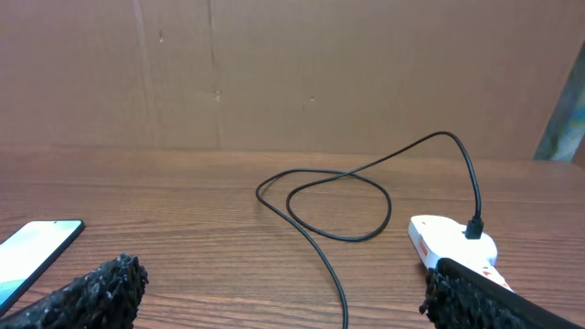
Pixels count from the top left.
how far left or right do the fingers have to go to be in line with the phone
I'd say 309 millimetres to the left.
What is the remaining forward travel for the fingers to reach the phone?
204 millimetres.
